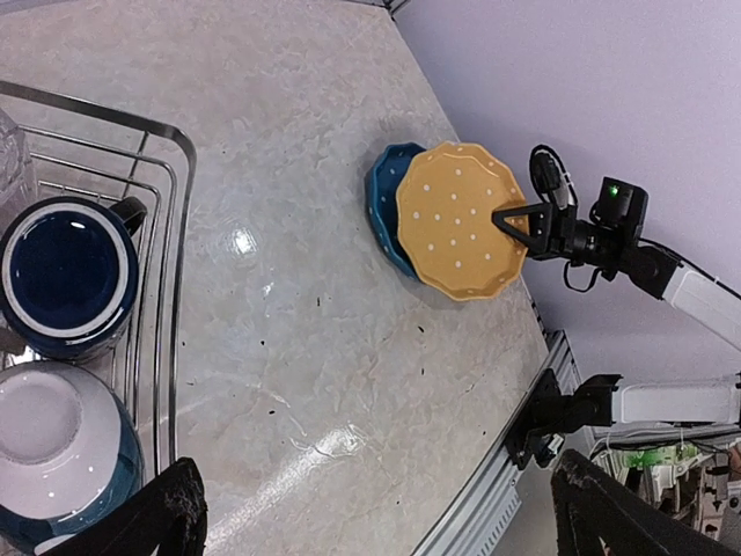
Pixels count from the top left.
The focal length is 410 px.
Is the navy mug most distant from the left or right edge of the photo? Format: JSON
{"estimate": "right"}
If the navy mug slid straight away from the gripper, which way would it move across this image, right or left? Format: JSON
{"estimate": "left"}
